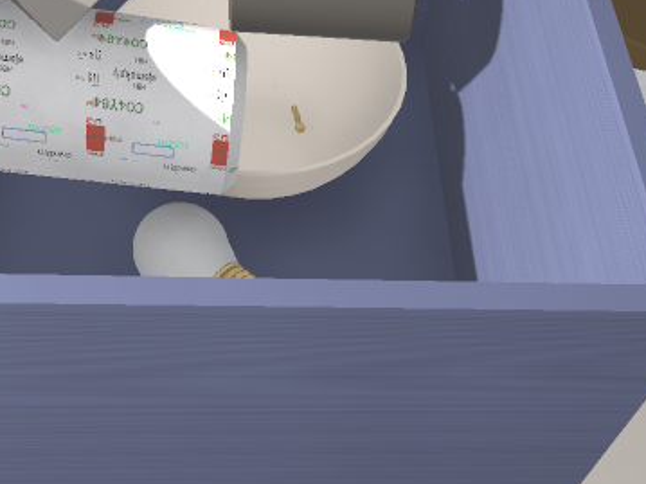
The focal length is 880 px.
**Could you work out the distance between the point at (639, 459) and the jar seen at (92, 96)?
A) 3.7cm
B) 7.5cm
C) 15.2cm
D) 31.1cm**
D) 31.1cm

**Could you estimate how far the jar seen at (92, 96) is from the camera?
A) 18.0cm
B) 39.6cm
C) 191.6cm
D) 87.1cm**
B) 39.6cm

**How far does the point at (287, 92) lie from the point of view of this shot?
A) 379.3cm
B) 205.3cm
C) 111.1cm
D) 60.1cm**
D) 60.1cm

**From this vantage point, how far off is the point at (267, 54)?
A) 251.0cm
B) 29.7cm
C) 123.2cm
D) 60.5cm**
D) 60.5cm

